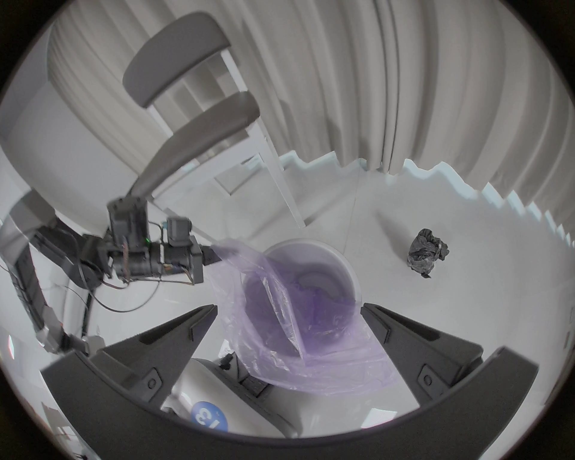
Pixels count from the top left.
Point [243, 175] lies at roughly 90.1 cm from the camera.
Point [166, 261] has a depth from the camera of 21.7 cm.
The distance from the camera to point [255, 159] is 94.9 cm.
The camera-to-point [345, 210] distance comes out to 57.6 cm.
